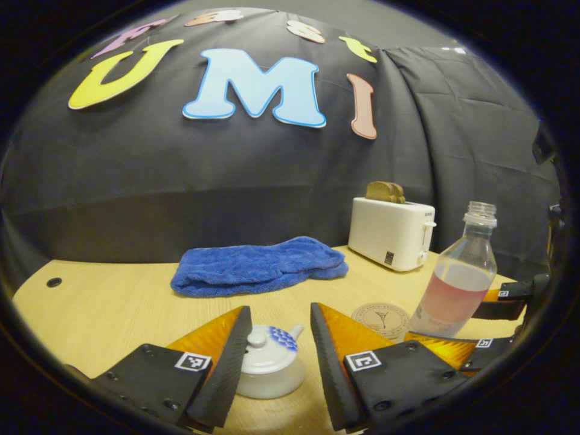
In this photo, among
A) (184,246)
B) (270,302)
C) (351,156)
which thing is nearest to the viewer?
(270,302)

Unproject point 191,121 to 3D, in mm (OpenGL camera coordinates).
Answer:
(-227, 258, -358)

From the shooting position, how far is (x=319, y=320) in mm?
113

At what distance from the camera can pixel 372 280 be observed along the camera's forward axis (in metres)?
0.367

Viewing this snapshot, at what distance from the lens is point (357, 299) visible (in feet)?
0.978

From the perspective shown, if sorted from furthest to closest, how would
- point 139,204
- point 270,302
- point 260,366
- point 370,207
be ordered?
point 370,207, point 139,204, point 270,302, point 260,366

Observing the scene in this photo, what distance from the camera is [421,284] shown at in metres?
0.315

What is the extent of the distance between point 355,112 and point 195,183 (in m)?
0.558

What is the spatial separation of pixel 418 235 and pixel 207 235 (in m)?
0.497

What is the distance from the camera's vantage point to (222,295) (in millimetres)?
299

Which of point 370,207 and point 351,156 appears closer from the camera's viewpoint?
point 370,207

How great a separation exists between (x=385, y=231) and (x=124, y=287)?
1.936 feet

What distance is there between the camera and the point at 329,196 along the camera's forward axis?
0.562 m

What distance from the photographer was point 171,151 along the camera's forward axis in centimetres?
35.8

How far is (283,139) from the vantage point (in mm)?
463

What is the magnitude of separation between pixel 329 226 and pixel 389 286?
30.1 centimetres

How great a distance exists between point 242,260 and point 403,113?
2.838 feet

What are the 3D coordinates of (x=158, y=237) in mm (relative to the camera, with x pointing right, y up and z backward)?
(-319, -53, -389)

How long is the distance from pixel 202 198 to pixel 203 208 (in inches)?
1.04

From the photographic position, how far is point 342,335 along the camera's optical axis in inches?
3.64

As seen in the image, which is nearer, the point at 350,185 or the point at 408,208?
the point at 408,208

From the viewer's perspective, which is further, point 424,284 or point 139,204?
point 139,204

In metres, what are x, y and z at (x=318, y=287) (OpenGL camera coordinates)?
(0.057, -0.154, -0.348)
